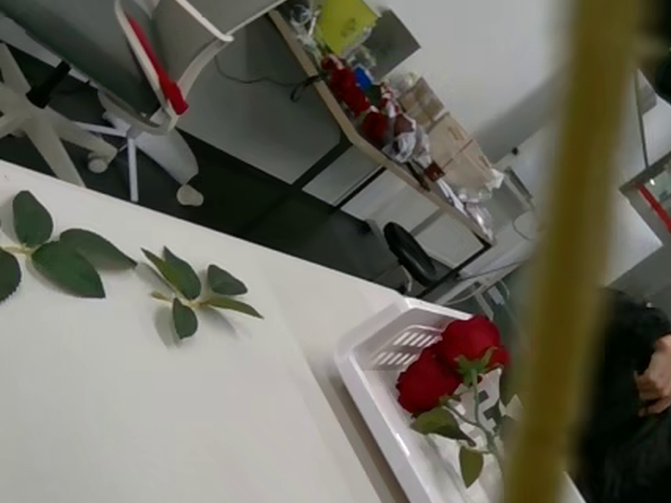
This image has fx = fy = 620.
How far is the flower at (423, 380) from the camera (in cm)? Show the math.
Physical size ≈ 7.0 cm
Edges: (399, 397), (446, 366)
Size in the image = sqrt((446 - 399)^2 + (397 - 366)^2) = 56 px
Distance from the camera = focal length * physical size / size in the image = 620 * 7.0 / 56 = 77.5 cm
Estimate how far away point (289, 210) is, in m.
3.19
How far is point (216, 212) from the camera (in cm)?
248.5
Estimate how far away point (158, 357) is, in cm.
47.3
